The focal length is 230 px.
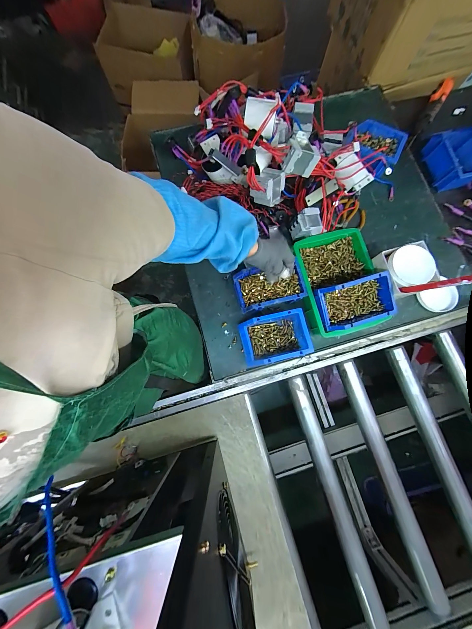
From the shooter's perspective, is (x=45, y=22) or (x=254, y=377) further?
(x=45, y=22)

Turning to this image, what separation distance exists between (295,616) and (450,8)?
5.304 ft

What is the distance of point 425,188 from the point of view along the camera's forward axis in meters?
0.705

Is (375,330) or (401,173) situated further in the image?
(401,173)

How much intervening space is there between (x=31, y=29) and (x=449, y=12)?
98.33 inches

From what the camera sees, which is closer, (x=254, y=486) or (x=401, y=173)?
(x=254, y=486)

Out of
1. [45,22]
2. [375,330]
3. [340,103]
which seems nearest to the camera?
[375,330]

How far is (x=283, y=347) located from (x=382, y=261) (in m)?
0.310

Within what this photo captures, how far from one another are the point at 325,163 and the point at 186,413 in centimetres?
74.4

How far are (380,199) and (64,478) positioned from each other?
1111mm

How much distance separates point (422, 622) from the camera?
516 millimetres

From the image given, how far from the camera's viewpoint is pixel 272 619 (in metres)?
0.493

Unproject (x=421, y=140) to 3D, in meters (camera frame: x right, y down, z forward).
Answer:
(0.581, -0.542, 0.727)

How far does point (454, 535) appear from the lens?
935 millimetres

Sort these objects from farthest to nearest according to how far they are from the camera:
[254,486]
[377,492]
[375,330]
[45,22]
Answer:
1. [45,22]
2. [377,492]
3. [375,330]
4. [254,486]

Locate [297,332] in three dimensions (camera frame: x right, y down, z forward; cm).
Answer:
(15.2, 4.5, 57.5)

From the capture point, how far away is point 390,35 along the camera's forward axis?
0.724 metres

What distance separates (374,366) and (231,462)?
1.119 meters

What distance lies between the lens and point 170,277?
1.394 metres

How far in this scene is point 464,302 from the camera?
0.636 m

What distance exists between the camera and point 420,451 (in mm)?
1195

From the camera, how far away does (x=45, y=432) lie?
18.6cm

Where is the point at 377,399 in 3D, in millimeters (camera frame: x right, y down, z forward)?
(743, 447, 1218)
